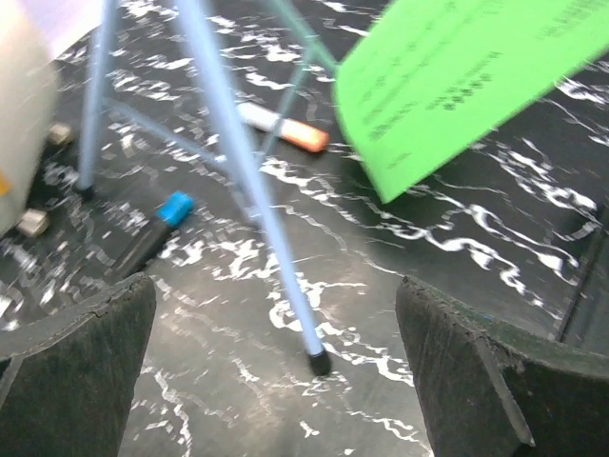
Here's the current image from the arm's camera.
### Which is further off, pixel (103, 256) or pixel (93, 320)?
pixel (103, 256)

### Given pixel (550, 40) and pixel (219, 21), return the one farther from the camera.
pixel (219, 21)

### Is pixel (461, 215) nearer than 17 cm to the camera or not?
No.

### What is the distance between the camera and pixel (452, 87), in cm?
29.4

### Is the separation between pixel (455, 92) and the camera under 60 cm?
Yes.

